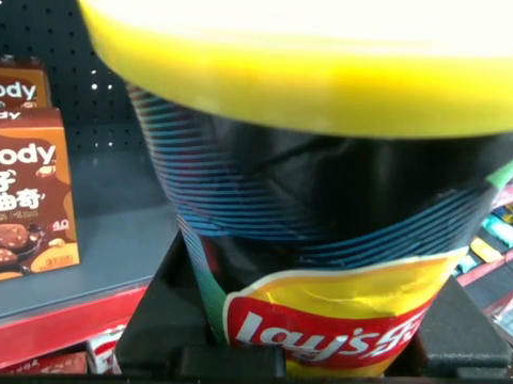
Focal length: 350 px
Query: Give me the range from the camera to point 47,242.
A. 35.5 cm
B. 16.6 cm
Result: A
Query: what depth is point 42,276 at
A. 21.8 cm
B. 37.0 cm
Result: B
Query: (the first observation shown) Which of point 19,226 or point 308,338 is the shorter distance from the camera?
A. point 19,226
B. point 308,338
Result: B
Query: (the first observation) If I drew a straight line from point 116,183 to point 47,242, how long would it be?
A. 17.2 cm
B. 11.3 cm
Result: A
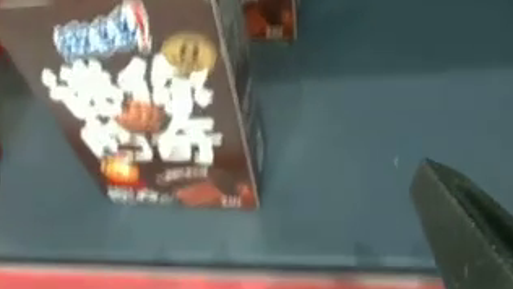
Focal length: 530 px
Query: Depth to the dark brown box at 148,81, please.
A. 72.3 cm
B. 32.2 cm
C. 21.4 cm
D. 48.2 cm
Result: C
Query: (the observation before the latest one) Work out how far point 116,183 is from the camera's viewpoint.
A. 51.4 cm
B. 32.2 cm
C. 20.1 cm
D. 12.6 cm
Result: A
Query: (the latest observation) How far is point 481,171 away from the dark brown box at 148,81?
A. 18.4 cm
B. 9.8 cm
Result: A
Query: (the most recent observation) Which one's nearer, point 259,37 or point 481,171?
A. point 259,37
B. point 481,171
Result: B
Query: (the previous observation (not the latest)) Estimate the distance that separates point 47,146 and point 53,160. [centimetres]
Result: 1.4 cm
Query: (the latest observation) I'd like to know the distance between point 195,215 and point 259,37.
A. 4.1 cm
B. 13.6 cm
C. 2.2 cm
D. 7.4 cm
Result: B
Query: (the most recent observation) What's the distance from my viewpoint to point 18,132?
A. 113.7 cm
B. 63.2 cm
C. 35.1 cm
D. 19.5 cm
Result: C
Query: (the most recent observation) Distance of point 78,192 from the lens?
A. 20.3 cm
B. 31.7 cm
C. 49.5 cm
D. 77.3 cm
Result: B
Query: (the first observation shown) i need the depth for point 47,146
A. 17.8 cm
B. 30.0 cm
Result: B
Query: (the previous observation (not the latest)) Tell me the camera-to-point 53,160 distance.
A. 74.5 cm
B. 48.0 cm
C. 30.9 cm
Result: C
